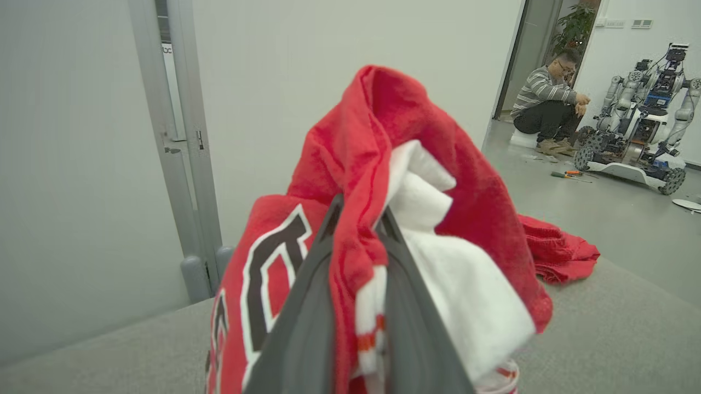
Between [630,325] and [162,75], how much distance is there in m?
0.782

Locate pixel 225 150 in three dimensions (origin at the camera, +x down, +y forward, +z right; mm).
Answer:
(-74, 521, -241)

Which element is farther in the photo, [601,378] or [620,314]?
[620,314]

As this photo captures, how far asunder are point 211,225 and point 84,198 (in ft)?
0.696

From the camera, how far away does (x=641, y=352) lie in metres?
0.300

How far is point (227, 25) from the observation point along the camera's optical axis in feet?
1.460

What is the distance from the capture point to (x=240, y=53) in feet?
1.545

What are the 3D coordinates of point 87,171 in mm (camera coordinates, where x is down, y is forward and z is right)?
(-28, 414, -418)

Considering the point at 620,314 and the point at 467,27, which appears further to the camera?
the point at 467,27

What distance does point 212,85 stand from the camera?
46.8cm

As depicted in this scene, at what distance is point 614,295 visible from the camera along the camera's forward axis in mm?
398

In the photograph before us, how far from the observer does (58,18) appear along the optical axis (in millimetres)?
333

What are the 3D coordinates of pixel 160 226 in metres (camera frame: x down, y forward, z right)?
(0.072, 0.507, -0.361)

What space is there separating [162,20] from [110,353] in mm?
453

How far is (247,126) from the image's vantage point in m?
0.525

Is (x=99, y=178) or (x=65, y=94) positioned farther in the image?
(x=99, y=178)

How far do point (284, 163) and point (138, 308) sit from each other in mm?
423

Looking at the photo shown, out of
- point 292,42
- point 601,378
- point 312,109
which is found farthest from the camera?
point 312,109

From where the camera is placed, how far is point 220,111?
0.490 meters

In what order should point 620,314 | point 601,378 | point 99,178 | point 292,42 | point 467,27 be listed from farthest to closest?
point 467,27 > point 292,42 > point 99,178 > point 620,314 > point 601,378

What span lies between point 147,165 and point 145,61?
6.70 inches

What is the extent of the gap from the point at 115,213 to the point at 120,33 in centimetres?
29.3

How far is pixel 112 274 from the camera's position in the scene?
487 mm
